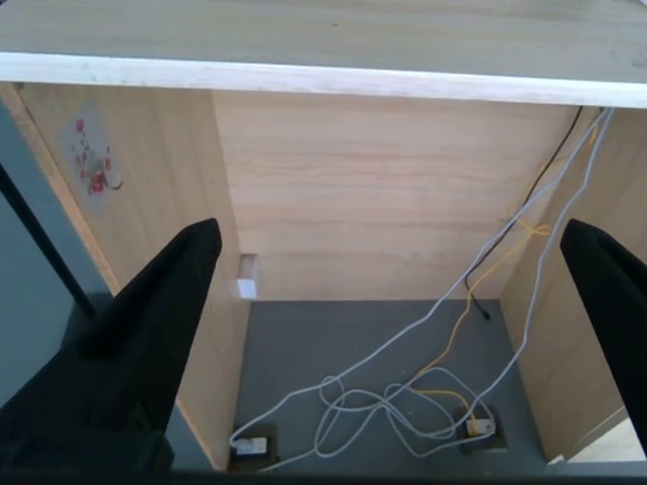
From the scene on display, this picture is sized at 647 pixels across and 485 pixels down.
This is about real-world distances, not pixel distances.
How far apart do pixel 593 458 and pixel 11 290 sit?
5.146 ft

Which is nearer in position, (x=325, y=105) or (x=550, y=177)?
(x=325, y=105)

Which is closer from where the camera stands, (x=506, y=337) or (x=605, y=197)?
(x=605, y=197)

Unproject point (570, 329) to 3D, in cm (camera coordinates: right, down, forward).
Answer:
(54.9, 19.3, 93.0)

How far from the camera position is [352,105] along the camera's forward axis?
853 mm

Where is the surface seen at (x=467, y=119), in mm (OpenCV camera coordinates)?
(289, -247, 869)

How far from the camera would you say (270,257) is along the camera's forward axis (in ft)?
3.831

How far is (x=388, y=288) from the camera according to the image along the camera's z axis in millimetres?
1270

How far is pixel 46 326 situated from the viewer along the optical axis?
1.211m

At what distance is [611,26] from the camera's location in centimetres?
34.7

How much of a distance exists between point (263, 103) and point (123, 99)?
1.299 feet

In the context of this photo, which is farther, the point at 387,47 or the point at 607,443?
the point at 607,443

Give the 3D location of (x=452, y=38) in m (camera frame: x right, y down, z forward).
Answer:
(0.096, -0.151, 0.323)

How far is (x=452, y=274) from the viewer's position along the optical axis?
4.007 ft

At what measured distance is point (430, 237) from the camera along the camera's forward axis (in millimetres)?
1116

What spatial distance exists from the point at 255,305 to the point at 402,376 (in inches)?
17.87

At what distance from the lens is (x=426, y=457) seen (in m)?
1.036

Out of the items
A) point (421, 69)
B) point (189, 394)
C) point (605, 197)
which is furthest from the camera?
point (605, 197)

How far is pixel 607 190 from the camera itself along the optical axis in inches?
32.10

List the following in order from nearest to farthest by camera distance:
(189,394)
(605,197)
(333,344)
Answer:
1. (189,394)
2. (605,197)
3. (333,344)

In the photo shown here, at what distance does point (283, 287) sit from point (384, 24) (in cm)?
98.7

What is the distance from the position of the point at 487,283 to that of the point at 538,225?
0.248 meters

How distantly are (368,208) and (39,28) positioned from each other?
784mm
